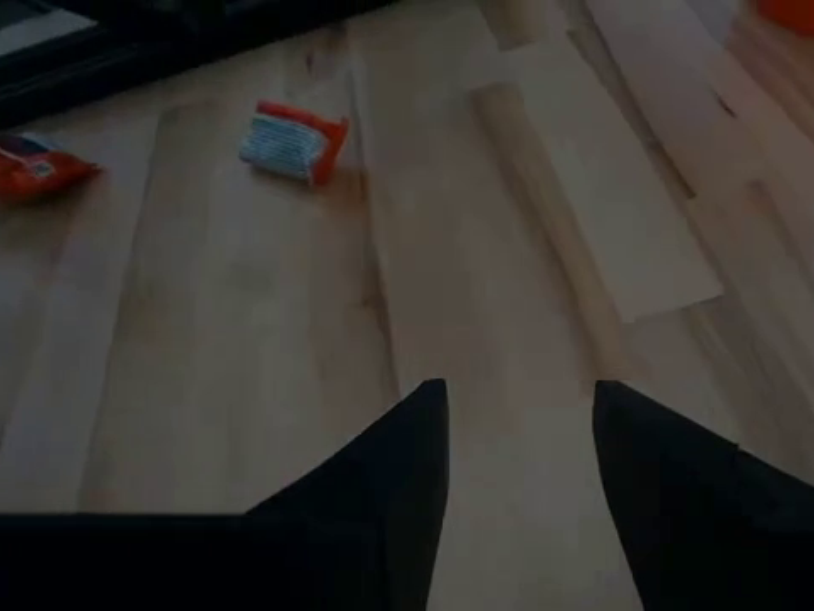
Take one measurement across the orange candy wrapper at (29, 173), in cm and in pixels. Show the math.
True size: about 4.1 cm
Edges: (17, 134), (38, 199)
Apparent size = sqrt((38 - 17)^2 + (199 - 134)^2) = 68 px
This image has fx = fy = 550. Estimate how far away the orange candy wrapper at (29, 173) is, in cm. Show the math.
Depth = focal length * true size / apparent size = 550 * 4.1 / 68 = 33.2 cm
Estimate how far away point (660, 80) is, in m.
0.292
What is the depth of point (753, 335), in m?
0.203
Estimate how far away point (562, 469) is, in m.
0.190
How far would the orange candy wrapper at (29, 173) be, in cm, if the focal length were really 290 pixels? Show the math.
Depth = focal length * true size / apparent size = 290 * 4.1 / 68 = 17.5 cm
